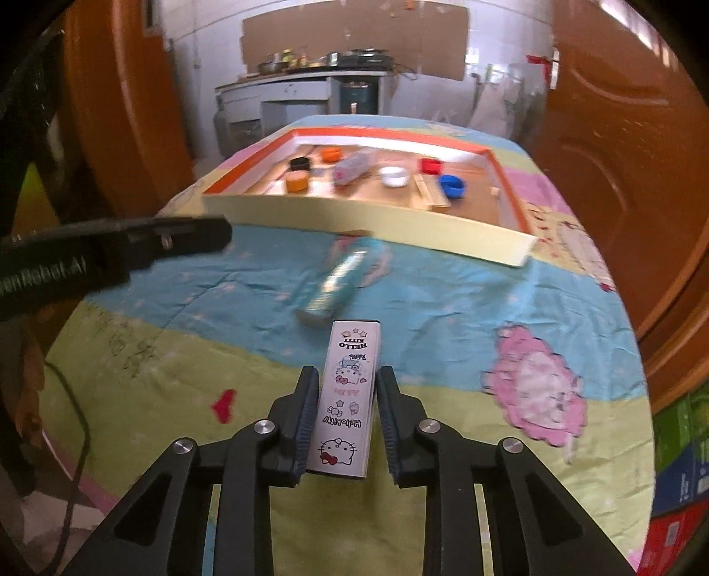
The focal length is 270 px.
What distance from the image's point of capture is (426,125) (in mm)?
495

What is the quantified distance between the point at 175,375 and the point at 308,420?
0.108 meters

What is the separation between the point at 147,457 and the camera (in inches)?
4.17

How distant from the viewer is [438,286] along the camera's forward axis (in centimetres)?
18.2

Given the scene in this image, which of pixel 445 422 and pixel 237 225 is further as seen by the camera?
pixel 237 225

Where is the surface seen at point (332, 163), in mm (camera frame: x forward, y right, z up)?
(322, -22, 182)

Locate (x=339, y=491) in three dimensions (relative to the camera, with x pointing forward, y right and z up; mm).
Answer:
(104, -5, -86)

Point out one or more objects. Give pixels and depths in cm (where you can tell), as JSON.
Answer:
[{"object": "clear bottle", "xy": [352, 167]}, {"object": "table", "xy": [488, 284], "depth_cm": 18.2}, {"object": "shallow cardboard tray", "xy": [355, 217], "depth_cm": 20.6}, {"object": "teal cylinder", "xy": [339, 282], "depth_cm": 17.3}, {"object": "white Hello Kitty box", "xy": [348, 399], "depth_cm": 11.3}, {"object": "kitchen counter", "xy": [301, 80], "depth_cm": 127.0}]

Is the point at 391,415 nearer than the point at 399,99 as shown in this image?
Yes

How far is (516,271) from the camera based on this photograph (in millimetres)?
190

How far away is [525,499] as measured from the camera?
0.041 metres

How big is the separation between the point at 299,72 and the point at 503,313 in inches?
72.79

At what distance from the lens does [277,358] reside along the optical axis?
0.496 ft

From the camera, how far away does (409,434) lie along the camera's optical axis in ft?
0.234

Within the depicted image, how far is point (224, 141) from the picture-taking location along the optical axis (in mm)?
1836

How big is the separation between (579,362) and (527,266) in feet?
0.305

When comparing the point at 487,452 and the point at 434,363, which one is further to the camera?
the point at 434,363

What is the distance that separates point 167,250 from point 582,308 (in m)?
0.281
